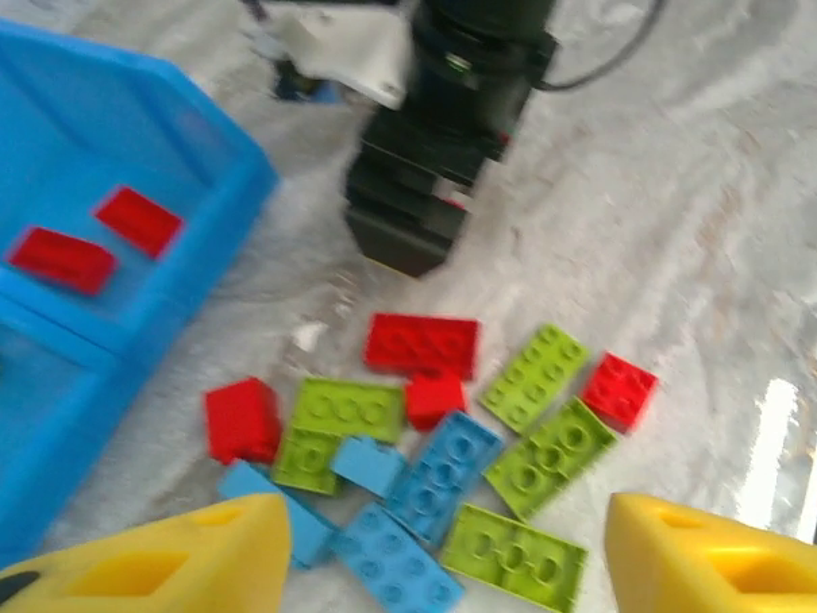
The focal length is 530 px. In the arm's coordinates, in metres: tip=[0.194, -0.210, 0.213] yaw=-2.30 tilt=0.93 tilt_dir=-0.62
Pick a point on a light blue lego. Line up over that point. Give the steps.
Light blue lego: at (400, 574)
Spot straight below the gripper: (500, 568)
Error right in the picture ≈ -0.048 m
Error up in the picture ≈ -0.003 m
Picture right, in the arm's axes = (cos(yaw), sin(yaw)) = (cos(-2.30), sin(-2.30)) = (-0.666, -0.746)
Picture up, in the arm's axes = (-sin(yaw), cos(yaw)) = (0.746, -0.666)
Move = error right × picture right + error up × picture up = -0.048 × (-0.666, -0.746) + (-0.003) × (0.746, -0.666) = (0.030, 0.038) m
Goal = tip + move = (0.194, -0.210) + (0.030, 0.038) = (0.224, -0.172) m
Length of the move = √(0.030² + 0.038²) = 0.048 m
Lined up to begin with (within 0.02 m)? 0.048 ≥ 0.02, so no
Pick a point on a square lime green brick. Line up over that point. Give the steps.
Square lime green brick: at (535, 566)
Spot straight below the gripper: (500, 568)
Error right in the picture ≈ 0.016 m
Error up in the picture ≈ 0.001 m
Picture right, in the arm's axes = (cos(yaw), sin(yaw)) = (cos(-2.30), sin(-2.30)) = (-0.666, -0.746)
Picture up, in the arm's axes = (-sin(yaw), cos(yaw)) = (0.746, -0.666)
Move = error right × picture right + error up × picture up = 0.016 × (-0.666, -0.746) + 0.001 × (0.746, -0.666) = (-0.010, -0.013) m
Goal = tip + move = (0.194, -0.210) + (-0.010, -0.013) = (0.184, -0.223) m
Length of the move = √((-0.010)² + (-0.013)²) = 0.016 m
Lined up to begin with (within 0.02 m)? 0.016 < 0.02, so yes
